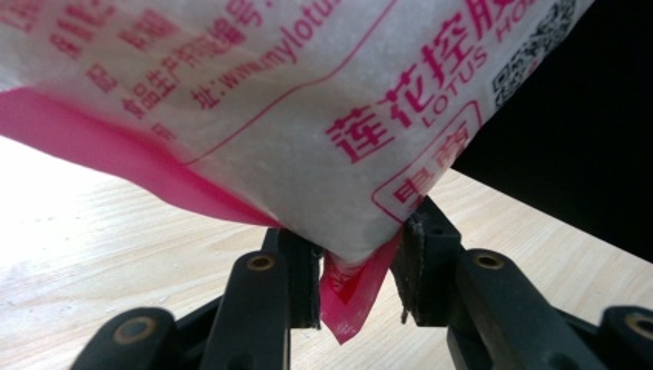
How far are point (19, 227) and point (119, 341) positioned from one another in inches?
7.51

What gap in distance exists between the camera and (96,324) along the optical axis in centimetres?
14.3

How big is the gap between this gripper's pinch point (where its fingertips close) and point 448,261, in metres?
0.043

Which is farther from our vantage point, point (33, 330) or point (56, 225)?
point (56, 225)

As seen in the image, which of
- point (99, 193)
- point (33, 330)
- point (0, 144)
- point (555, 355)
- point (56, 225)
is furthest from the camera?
point (0, 144)

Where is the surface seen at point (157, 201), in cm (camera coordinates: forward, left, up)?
(22.9, 11.6, -1.1)

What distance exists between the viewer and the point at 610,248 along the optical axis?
0.899ft

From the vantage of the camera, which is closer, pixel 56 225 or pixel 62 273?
pixel 62 273

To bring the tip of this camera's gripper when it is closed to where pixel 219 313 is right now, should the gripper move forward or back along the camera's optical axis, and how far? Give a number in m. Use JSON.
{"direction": "back", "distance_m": 0.057}

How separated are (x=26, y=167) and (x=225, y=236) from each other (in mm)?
160

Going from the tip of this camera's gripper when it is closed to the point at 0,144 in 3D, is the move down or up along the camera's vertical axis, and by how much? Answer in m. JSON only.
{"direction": "up", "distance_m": 0.040}

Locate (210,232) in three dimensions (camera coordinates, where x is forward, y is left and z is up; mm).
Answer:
(210, 73, -29)

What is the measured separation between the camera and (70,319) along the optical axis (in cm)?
14.3

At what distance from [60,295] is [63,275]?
0.013 m

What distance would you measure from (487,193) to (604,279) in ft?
0.390

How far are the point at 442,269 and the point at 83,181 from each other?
0.254m

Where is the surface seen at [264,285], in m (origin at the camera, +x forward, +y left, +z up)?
(0.064, 0.012, -0.019)

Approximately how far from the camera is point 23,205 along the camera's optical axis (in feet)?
0.659

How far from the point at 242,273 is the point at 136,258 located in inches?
5.65

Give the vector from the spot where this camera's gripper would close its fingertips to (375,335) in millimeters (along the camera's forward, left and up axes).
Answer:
(49, -14, -65)

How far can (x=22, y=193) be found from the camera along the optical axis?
0.693ft

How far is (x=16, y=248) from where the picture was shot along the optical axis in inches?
6.75

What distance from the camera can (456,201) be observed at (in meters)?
0.305

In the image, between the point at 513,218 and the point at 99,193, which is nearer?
the point at 99,193

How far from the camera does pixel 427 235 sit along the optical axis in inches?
2.91

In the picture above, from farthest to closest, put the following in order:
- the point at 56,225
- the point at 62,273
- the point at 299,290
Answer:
the point at 56,225, the point at 62,273, the point at 299,290

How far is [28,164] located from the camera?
0.790 ft
